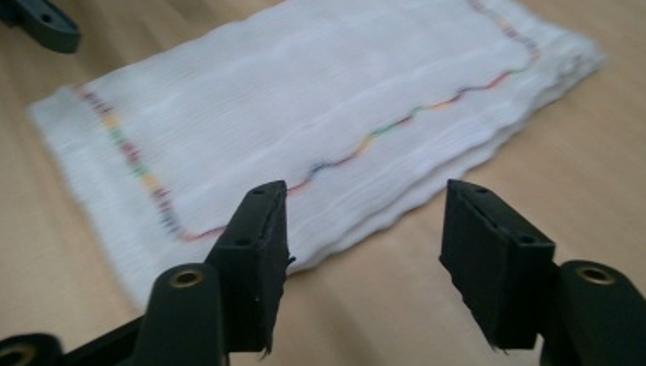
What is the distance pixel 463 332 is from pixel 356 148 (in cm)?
9.5

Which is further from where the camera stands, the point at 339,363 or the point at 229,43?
the point at 229,43

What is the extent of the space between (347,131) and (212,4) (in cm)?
13.1

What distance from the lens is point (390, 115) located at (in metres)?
0.198

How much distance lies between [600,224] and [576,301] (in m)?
0.143

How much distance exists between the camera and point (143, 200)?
0.549 ft

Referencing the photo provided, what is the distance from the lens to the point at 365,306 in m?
0.147

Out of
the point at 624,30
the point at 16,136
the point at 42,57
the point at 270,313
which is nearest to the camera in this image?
the point at 270,313

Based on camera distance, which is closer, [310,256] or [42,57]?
[310,256]

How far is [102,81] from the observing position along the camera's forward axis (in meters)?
0.203

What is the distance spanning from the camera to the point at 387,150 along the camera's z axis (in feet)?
0.613

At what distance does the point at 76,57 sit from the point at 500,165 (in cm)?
23.7

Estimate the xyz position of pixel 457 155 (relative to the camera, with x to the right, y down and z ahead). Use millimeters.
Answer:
(69, -14, 187)

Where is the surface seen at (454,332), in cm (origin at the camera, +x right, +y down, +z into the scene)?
(5.1, 5.8, 14.3)

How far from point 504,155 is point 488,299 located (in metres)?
0.133

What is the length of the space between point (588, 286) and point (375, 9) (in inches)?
8.92

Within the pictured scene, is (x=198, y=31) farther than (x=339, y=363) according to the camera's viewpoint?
Yes

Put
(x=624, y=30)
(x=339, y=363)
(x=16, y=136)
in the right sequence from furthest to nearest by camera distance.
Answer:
(x=624, y=30) > (x=16, y=136) > (x=339, y=363)

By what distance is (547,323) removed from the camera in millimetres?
69

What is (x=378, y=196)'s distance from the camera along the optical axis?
0.566ft

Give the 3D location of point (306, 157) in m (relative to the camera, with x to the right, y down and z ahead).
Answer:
(-0.008, -0.013, 0.182)

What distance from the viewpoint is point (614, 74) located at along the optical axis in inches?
8.79

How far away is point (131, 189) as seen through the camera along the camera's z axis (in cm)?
16.9
